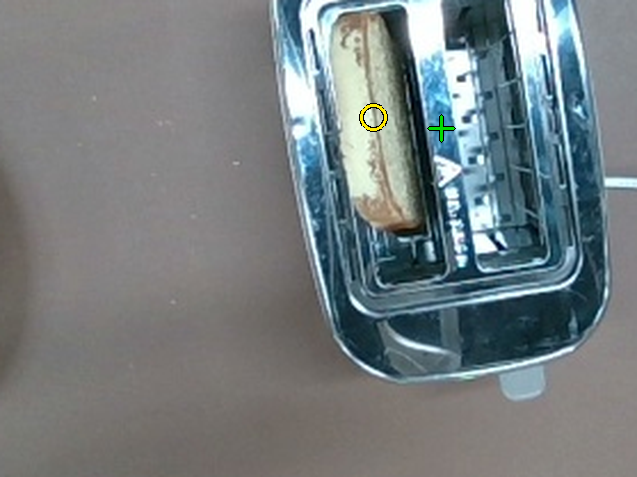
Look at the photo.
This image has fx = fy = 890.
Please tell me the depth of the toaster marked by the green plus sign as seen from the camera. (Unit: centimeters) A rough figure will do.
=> The depth of the toaster marked by the green plus sign is 45 centimeters.
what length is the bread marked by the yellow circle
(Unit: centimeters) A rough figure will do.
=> The length of the bread marked by the yellow circle is about 11 centimeters.
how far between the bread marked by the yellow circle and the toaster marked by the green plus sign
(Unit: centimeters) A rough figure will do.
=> A straight line from the bread marked by the yellow circle to the toaster marked by the green plus sign would be 3 centimeters long.
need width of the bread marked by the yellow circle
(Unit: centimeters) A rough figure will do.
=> The span of the bread marked by the yellow circle from edge to edge is 4 centimeters.
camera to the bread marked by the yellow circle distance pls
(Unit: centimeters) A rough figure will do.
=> The bread marked by the yellow circle is at a depth of 44 centimeters.
